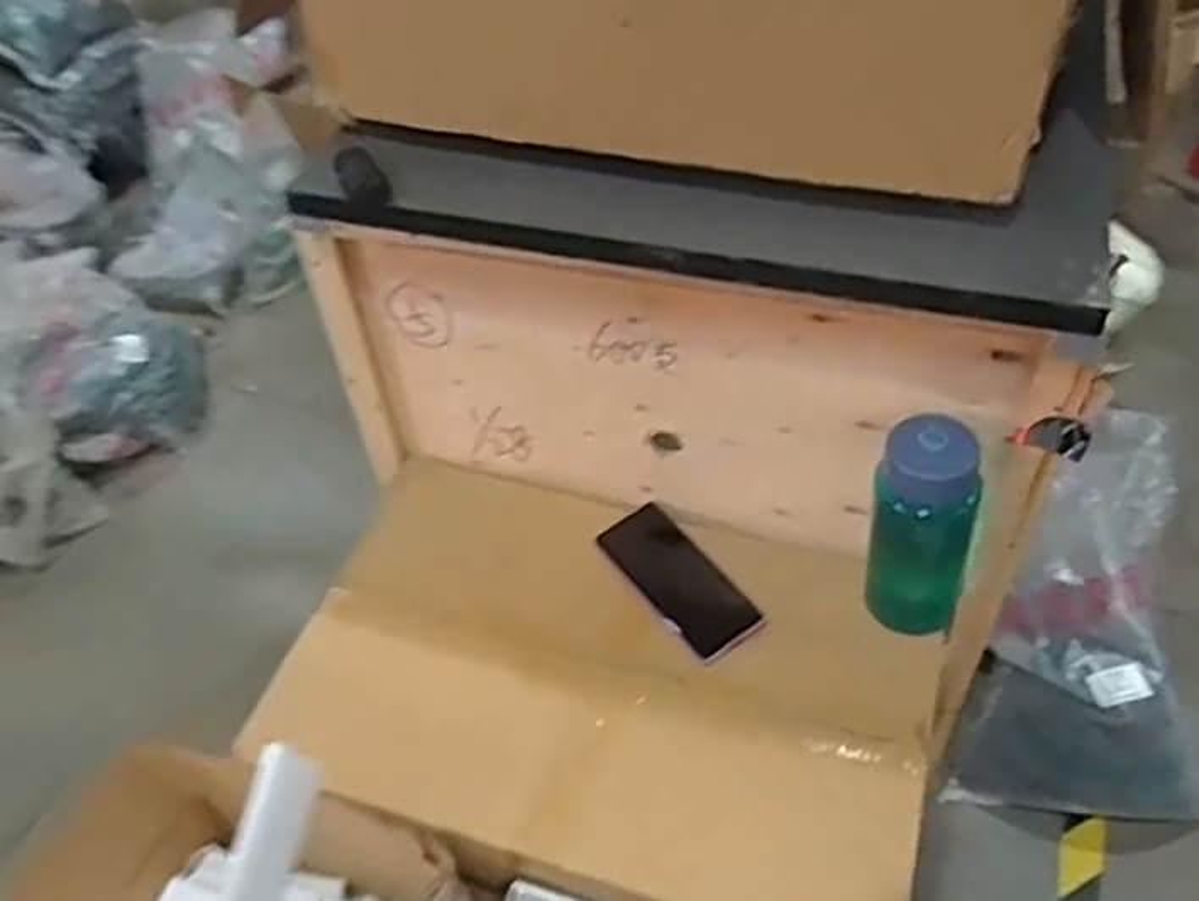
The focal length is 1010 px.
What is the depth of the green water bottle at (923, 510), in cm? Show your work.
Opposite edges: (934, 412), (914, 635)
Physical size: about 18.0 cm
Size in pixels = sqrt((934 - 914)^2 + (635 - 412)^2) = 224 px
Distance from the camera = focal length * physical size / size in pixels = 1010 * 18.0 / 224 = 81.2 cm
